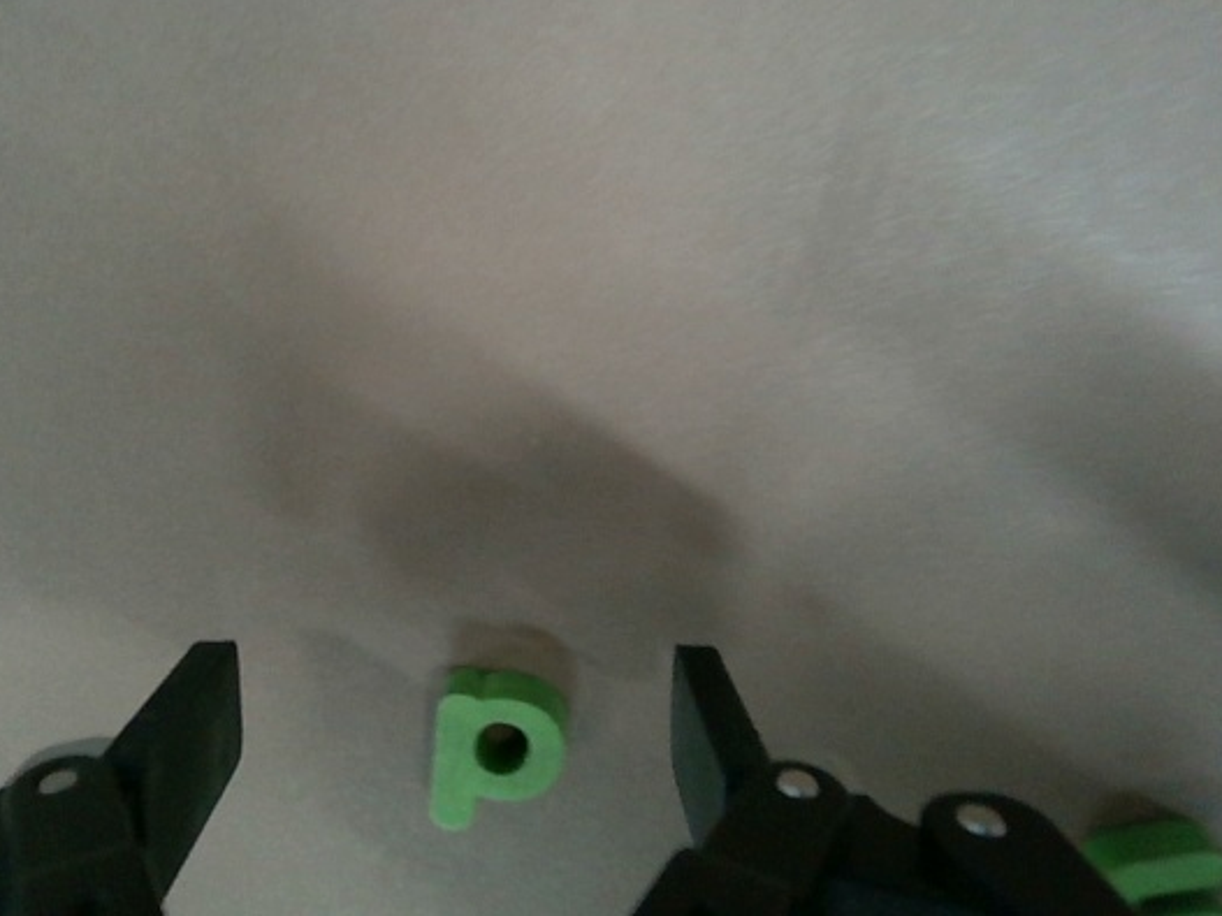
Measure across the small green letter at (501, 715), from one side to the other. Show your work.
Physical size ≈ 2.4 cm
Edge pixels: (496, 798), (505, 670)
Size in the image = √((505 − 496)² + (798 − 670)²) = 128 px
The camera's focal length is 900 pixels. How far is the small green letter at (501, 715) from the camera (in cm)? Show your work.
Distance from the camera = focal length × physical size / size in the image = 900 × 2.4 / 128 = 16.9 cm
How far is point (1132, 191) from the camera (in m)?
0.133
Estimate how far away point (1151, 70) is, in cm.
12.8
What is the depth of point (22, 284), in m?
0.150
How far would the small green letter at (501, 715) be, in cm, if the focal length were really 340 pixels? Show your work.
Distance from the camera = focal length × physical size / size in the image = 340 × 2.4 / 128 = 6.4 cm
